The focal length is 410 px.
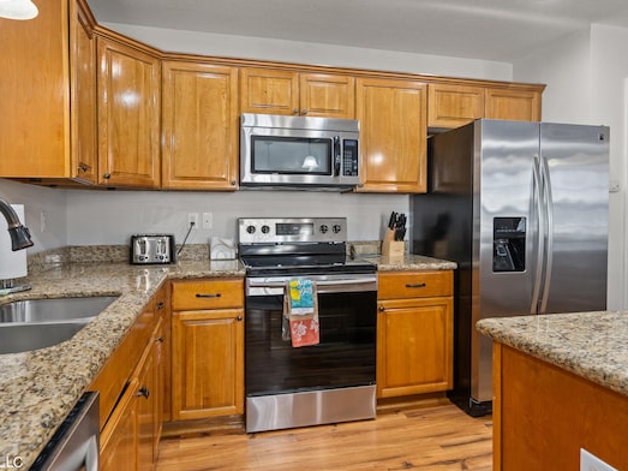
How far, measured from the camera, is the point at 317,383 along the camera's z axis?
228 centimetres

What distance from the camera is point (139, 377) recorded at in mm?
1361

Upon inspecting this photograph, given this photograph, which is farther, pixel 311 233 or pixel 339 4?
pixel 311 233

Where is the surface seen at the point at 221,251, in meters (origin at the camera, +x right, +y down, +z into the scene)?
(-0.59, 0.10, 2.59)

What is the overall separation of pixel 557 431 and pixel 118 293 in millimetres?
1431

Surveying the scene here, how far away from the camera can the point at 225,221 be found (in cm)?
278

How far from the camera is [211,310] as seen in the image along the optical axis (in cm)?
216

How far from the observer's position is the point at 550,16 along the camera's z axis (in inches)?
100

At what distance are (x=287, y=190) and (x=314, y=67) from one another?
81cm

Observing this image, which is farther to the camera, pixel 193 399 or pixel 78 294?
pixel 193 399

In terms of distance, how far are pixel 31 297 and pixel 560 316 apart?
5.70 feet

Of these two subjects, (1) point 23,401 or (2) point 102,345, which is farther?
(2) point 102,345

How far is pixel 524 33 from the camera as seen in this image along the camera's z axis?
110 inches

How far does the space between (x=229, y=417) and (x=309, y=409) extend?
439mm

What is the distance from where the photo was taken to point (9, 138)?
1625 mm

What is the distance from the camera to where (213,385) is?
2.17m

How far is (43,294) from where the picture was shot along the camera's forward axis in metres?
1.49

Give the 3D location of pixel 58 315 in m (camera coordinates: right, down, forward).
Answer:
(-0.96, 0.30, 1.50)

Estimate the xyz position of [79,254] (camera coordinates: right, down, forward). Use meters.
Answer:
(-1.48, 0.12, 2.52)

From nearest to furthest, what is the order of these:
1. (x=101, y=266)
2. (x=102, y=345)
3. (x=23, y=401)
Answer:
(x=23, y=401) < (x=102, y=345) < (x=101, y=266)

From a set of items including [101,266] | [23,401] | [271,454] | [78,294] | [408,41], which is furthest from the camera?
[408,41]

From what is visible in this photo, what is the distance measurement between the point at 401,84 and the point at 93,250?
90.5 inches

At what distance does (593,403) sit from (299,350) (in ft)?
5.19
